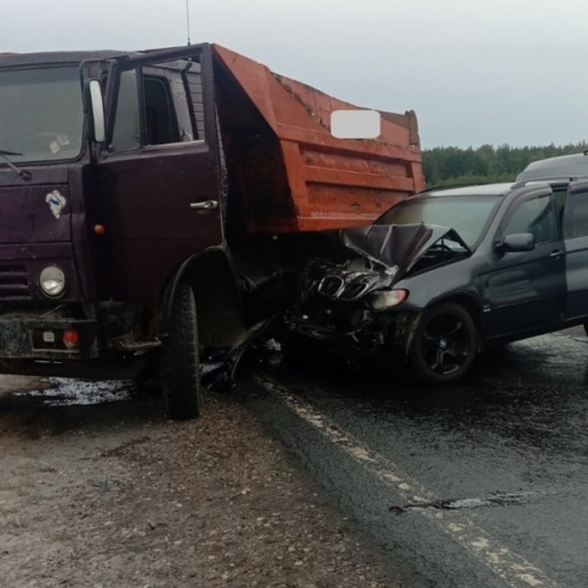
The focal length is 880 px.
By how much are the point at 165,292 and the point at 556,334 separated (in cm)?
596

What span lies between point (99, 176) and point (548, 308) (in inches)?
170

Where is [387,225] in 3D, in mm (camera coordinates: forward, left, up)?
(7964, -852, 623)

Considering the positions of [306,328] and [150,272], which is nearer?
[150,272]

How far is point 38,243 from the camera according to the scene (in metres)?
5.52

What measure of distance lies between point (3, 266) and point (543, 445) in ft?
11.8

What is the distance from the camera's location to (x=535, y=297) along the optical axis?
7800 millimetres

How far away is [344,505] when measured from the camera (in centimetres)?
445

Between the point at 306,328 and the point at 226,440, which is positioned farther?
the point at 306,328

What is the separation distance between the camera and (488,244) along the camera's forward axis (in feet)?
24.9

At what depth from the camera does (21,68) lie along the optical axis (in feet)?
19.2

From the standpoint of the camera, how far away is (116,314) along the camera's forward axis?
19.0 ft

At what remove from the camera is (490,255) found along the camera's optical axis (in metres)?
7.54

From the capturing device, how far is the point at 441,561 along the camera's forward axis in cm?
371

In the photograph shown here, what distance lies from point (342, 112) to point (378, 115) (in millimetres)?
804

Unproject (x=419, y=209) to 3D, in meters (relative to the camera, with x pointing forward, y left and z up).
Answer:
(8.68, -1.25, 0.84)

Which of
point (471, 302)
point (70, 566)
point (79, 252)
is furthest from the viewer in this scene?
point (471, 302)

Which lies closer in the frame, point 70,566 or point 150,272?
point 70,566

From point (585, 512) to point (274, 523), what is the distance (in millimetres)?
1514

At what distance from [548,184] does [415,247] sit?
1785mm

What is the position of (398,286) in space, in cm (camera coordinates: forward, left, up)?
(706, -84, 6)

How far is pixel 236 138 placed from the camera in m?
7.47

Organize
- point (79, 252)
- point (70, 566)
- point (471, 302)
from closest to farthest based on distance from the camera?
point (70, 566) < point (79, 252) < point (471, 302)
